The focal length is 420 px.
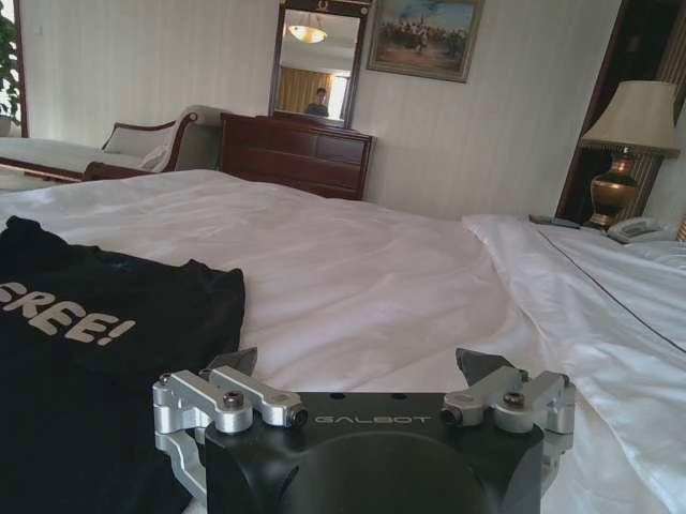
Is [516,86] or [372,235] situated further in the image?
[516,86]

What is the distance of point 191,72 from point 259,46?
64.8 centimetres

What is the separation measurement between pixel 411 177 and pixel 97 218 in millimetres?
2974

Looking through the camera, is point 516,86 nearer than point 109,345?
No

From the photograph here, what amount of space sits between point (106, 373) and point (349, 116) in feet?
10.881

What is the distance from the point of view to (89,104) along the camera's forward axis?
379.6cm

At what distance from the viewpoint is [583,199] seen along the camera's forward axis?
10.617 ft

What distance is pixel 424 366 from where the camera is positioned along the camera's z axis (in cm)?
47.8

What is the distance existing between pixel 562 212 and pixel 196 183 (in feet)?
9.655

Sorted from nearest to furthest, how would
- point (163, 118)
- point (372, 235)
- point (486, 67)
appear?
point (372, 235) → point (486, 67) → point (163, 118)

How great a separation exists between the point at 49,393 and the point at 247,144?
3018mm

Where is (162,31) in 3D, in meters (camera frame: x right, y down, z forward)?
(-1.489, -1.938, 3.532)

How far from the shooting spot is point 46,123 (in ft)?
12.817

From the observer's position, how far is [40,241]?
1.959ft

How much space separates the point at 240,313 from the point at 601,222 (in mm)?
2224

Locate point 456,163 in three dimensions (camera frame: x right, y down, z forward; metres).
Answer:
(0.977, -0.797, 3.467)

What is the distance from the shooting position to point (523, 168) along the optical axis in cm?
339.8

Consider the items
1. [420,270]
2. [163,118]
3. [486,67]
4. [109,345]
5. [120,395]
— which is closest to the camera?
[120,395]

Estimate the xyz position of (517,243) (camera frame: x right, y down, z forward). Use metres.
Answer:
(0.463, -0.041, 1.081)

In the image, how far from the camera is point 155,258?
0.700m

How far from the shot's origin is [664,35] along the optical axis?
9.057 ft

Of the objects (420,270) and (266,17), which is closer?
(420,270)

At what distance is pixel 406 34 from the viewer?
325.5 cm
